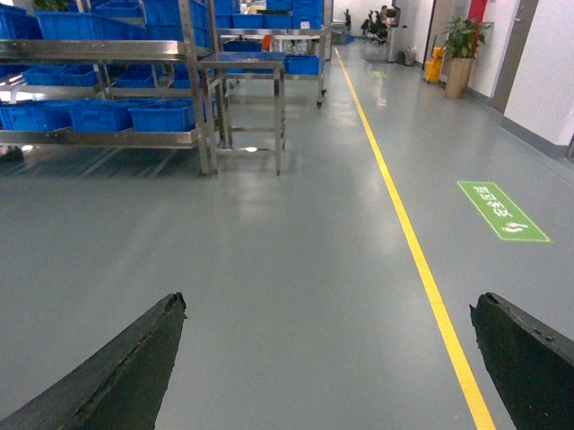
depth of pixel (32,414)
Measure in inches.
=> approximately 2.4 in
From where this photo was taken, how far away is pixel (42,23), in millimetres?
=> approximately 2116 mm
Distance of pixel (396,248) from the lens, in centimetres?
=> approximately 186.1 cm
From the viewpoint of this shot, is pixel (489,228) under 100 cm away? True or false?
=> false
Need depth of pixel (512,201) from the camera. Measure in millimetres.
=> approximately 2341 mm
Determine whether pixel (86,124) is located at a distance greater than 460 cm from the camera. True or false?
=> false
